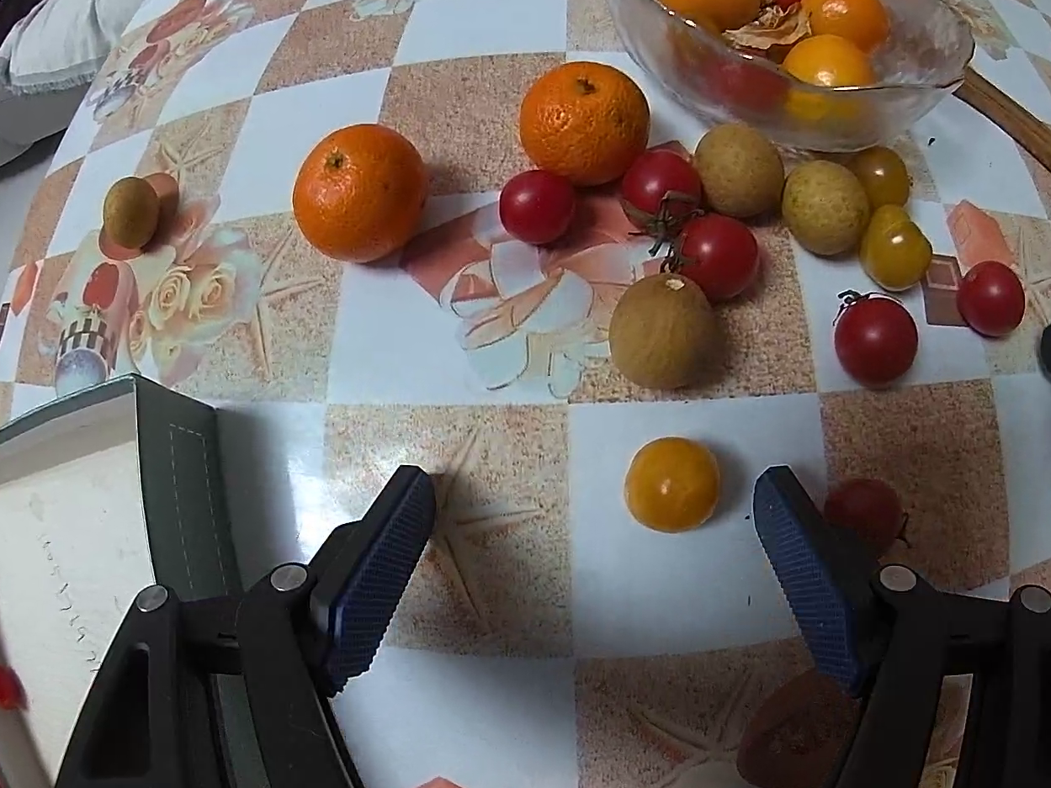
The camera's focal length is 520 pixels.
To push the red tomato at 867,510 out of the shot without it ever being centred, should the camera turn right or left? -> left
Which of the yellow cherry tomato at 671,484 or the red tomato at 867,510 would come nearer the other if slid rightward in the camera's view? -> the yellow cherry tomato
